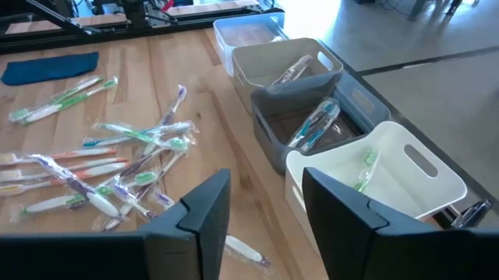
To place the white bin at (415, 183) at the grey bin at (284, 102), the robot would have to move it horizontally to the left in the image.
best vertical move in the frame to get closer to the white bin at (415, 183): down
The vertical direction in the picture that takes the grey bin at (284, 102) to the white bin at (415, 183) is down.
